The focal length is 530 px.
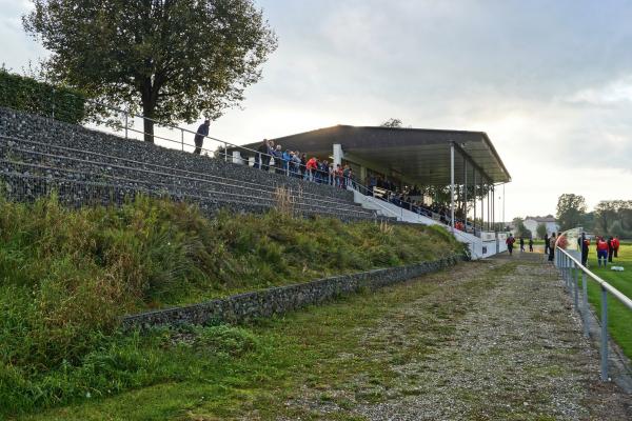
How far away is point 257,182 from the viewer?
19688 mm

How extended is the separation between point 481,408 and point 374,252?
36.7 feet

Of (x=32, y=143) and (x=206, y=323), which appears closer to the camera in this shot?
(x=206, y=323)

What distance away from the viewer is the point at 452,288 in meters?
14.2

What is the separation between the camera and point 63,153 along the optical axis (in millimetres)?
11500

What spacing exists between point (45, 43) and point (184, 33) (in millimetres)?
5759

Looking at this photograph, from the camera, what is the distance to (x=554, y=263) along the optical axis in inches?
897

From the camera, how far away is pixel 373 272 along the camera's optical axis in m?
13.6

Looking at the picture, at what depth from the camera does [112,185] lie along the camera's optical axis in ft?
32.6

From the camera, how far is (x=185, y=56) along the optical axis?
72.2 feet

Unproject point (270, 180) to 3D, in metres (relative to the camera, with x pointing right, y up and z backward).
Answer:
(-1.78, 1.17, -20.77)

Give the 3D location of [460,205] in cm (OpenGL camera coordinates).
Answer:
(1500, 49, -5531)

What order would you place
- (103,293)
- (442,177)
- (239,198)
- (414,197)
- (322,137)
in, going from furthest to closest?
1. (442,177)
2. (414,197)
3. (322,137)
4. (239,198)
5. (103,293)

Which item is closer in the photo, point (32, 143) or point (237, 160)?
point (32, 143)

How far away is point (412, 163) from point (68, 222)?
111ft

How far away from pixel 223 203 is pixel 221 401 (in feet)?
27.5

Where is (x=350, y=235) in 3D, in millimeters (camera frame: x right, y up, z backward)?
(1081, -782, -16875)

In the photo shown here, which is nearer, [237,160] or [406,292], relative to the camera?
[406,292]

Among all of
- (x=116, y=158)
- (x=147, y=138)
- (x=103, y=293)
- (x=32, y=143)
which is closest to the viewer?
(x=103, y=293)

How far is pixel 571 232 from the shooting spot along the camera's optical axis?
68.0 feet

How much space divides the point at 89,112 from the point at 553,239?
21461 mm

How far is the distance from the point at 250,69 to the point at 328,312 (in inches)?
736

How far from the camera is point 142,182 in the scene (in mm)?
11883
